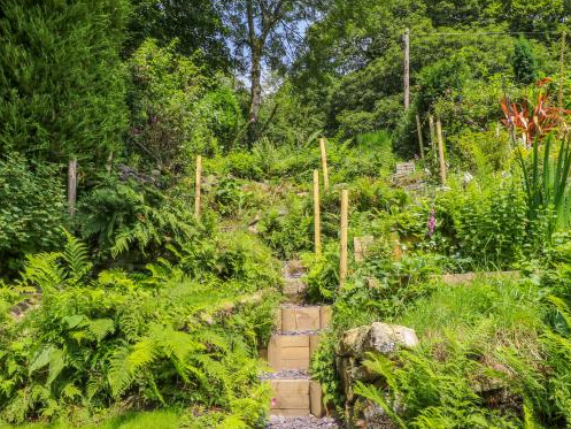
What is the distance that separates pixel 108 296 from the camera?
153 inches

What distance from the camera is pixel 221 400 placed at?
3.55m

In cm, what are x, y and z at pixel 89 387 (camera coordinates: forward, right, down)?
(350, -160, 140)

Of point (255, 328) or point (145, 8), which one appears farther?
point (145, 8)

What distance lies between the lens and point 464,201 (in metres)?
4.61

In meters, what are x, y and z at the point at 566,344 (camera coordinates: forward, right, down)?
(2.44, 1.64, 0.76)

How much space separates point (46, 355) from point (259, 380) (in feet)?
5.93

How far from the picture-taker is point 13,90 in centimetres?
477

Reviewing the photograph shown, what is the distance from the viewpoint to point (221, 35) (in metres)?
13.9

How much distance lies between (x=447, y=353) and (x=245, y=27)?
47.5ft

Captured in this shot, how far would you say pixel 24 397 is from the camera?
3444 millimetres

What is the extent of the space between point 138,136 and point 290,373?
5.34m

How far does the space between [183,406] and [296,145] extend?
30.9 feet

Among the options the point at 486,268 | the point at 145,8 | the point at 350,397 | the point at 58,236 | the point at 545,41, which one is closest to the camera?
the point at 350,397

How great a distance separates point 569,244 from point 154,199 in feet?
15.7

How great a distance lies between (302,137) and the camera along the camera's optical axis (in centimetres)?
1180

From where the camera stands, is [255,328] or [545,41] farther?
[545,41]

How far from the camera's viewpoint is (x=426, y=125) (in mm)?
11320

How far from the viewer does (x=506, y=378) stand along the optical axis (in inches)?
100

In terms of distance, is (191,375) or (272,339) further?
(272,339)

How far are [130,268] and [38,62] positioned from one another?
8.58 ft

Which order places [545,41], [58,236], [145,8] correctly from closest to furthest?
[58,236] → [145,8] → [545,41]

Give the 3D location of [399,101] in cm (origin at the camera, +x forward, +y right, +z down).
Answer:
(1922, 513, -505)
